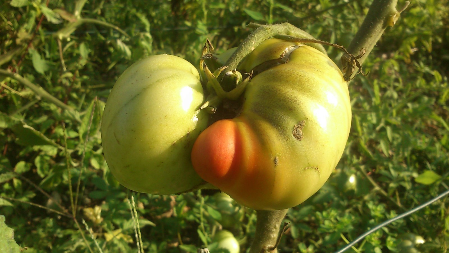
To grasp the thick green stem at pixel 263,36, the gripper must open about 0.8 centimeters.
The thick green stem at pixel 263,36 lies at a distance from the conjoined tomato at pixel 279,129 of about 5.2 centimeters.
